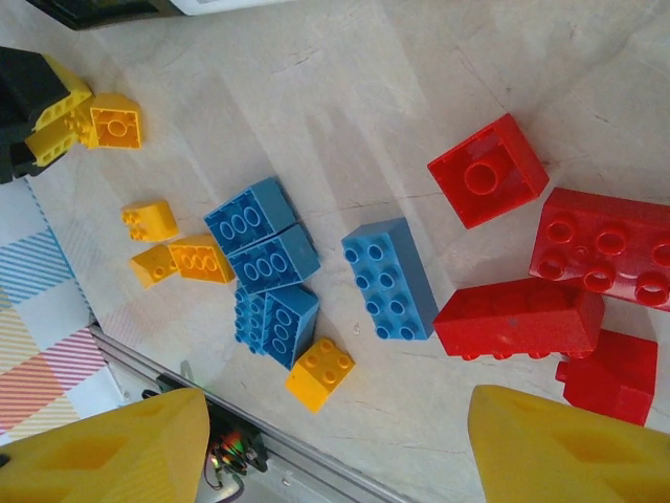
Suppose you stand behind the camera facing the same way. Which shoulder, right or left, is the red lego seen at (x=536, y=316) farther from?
left
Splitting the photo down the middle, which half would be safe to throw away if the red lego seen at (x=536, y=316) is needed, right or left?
left
